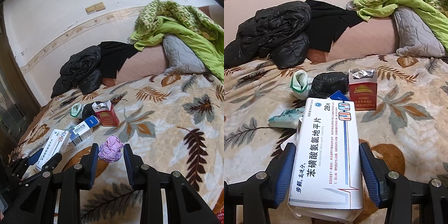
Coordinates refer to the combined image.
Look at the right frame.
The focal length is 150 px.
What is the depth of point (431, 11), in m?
0.505
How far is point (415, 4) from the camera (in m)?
0.537
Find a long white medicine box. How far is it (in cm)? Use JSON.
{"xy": [328, 154], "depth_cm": 11.1}
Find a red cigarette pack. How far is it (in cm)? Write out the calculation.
Location: (362, 94)
Edges: (349, 90), (377, 89)
Apparent size = √((377 − 349)² + (90 − 89)²) = 28 px
Actual size ≈ 5.5 cm
Distance from the camera = focal length × actual size / apparent size = 150 × 5.5 / 28 = 29.5 cm
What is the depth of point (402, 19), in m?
0.594
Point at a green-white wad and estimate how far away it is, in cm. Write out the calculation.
Location: (299, 83)
Edges: (297, 98), (303, 70)
Apparent size = √((303 − 297)² + (98 − 70)²) = 29 px
Actual size ≈ 6.2 cm
Distance from the camera = focal length × actual size / apparent size = 150 × 6.2 / 29 = 32.1 cm
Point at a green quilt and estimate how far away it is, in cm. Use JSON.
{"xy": [426, 1], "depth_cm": 55.3}
